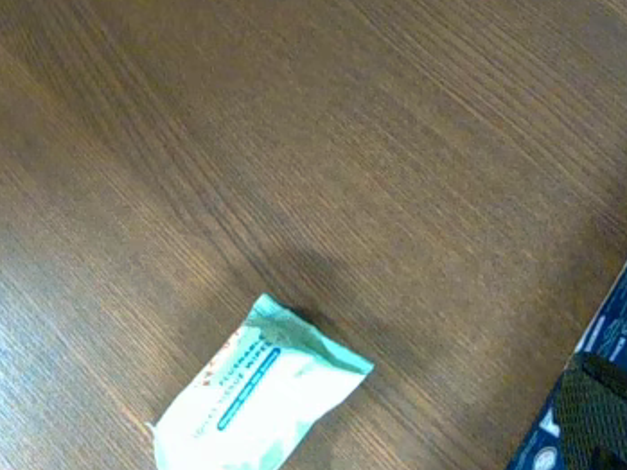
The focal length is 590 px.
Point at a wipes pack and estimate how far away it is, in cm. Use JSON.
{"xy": [279, 375], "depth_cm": 28.8}
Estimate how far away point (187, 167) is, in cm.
36.3
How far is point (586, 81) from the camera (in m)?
0.347
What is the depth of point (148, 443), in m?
0.332
